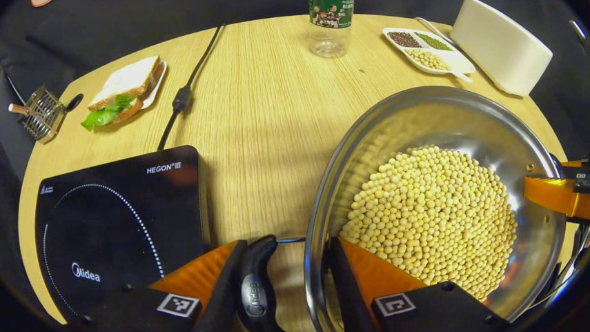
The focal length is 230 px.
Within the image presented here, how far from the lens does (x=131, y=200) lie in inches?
5.57

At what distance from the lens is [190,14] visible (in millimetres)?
359

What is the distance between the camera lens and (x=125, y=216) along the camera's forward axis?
0.441 ft

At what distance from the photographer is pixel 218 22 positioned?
0.399 metres

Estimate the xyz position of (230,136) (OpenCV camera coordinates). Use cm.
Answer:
(-6.7, -3.4, 21.9)

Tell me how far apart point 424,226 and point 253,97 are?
0.233 meters

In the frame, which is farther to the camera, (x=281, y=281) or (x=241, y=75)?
(x=241, y=75)

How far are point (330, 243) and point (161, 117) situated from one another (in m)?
0.256

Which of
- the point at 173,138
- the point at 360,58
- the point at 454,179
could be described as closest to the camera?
the point at 454,179

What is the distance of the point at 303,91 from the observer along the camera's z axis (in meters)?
0.248

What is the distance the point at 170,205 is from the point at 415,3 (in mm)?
670

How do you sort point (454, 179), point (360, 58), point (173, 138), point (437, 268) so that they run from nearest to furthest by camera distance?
point (437, 268) < point (454, 179) < point (173, 138) < point (360, 58)

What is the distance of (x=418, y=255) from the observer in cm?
14.5

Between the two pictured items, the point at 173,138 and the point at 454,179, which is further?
the point at 173,138

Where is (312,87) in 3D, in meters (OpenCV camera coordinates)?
(0.022, -0.108, 0.252)

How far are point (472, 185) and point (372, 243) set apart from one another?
12.5 cm

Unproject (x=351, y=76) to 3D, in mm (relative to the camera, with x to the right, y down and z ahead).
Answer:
(76, -132, 262)

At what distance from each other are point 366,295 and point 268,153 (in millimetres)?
162

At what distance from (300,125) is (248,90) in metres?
0.091

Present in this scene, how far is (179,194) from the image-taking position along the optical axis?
0.479 feet

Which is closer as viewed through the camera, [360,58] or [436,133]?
[436,133]

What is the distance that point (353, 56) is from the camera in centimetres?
28.6

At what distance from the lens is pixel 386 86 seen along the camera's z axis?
0.823 feet
